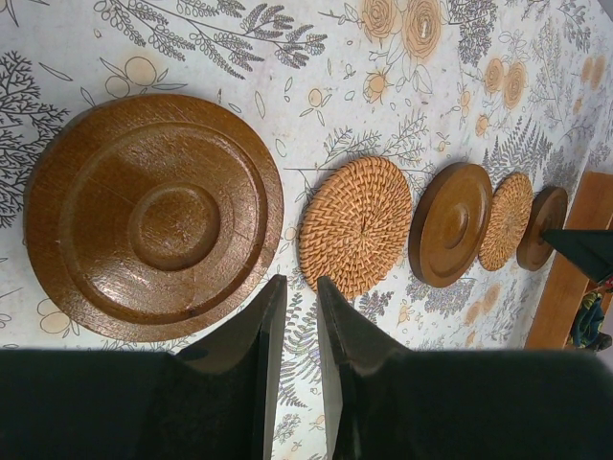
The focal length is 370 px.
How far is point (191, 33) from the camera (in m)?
0.150
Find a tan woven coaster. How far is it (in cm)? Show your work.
Location: (511, 205)
Opposite edges: (495, 270), (520, 173)
Span in pixels = √((520 − 495)² + (270 − 173)²) = 100 px
Physical span ≈ 10.5 cm
Distance = focal length × physical span / span in pixels = 370 × 10.5 / 100 = 38.9 cm
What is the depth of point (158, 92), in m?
0.149
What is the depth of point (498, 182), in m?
0.365
